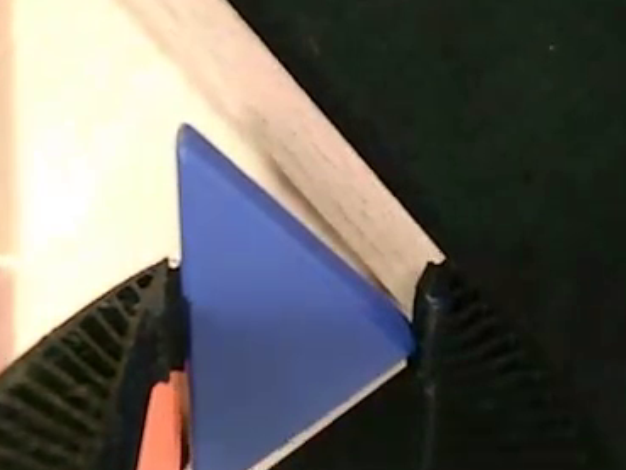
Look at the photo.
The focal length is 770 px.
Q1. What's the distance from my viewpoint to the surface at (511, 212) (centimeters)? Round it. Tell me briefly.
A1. That's 14 cm.

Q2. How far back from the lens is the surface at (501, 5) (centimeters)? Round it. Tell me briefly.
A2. I'd say 13 cm.

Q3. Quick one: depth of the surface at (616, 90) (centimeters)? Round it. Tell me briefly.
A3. Estimated at 14 cm.

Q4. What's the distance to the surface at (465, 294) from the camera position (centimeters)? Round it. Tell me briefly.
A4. The surface at (465, 294) sits about 12 cm away.

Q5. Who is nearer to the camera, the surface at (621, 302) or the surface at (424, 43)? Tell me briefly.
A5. The surface at (424, 43) is the nearer one.

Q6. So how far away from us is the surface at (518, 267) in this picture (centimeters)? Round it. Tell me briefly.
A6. 15 cm or so.

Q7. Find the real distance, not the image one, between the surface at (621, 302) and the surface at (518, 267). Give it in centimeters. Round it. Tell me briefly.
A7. Roughly 2 cm.

